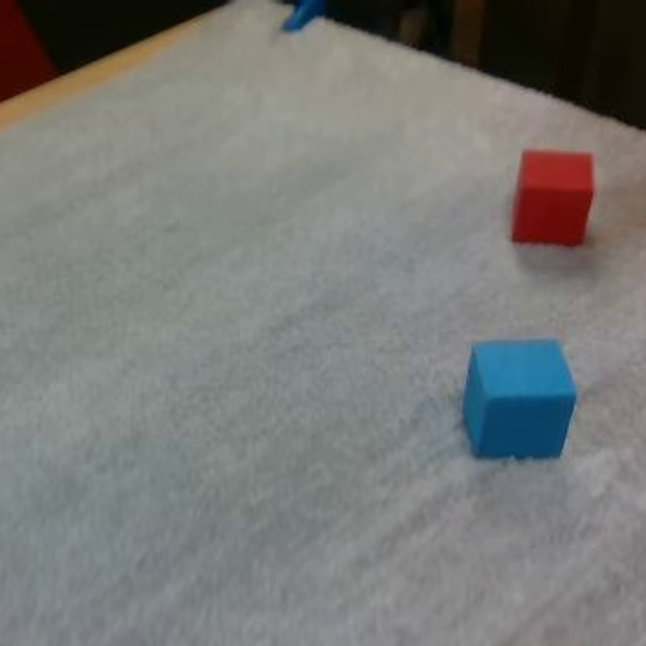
- To tow the blue cube seen at (x=523, y=393) closer to the centre of the photo, which side of it should the rope be tied to, left or right?
- Left.
- If a horizontal line sweeps up the photo from its bottom edge, which would it touch first, the blue cube seen at (x=523, y=393) or the red cube seen at (x=557, y=179)?
- The blue cube.
- Is the blue cube seen at (x=523, y=393)'s pixel x-coordinate greater than half the image width?
- Yes.
- To push the red cube seen at (x=557, y=179) out of the shot without it ever being centred, should the camera turn right or left?
- Left.
